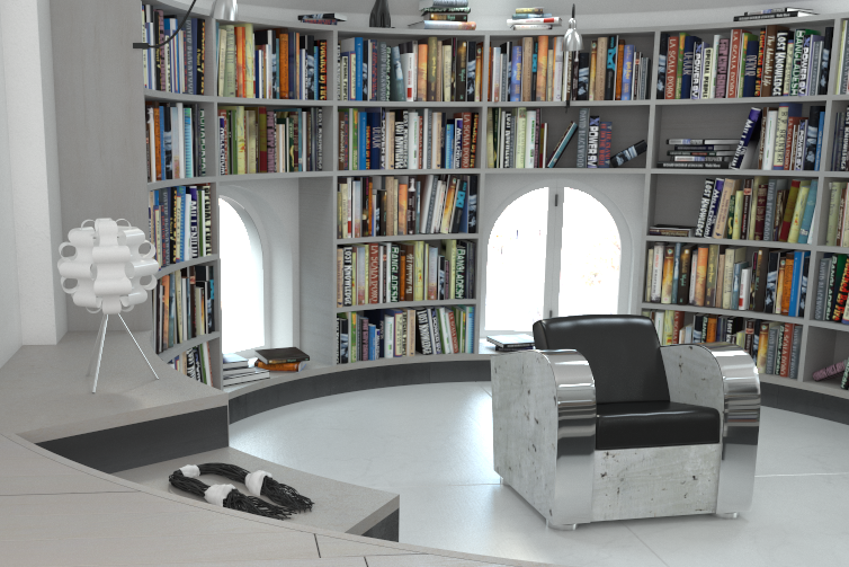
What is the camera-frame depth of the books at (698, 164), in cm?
570.1
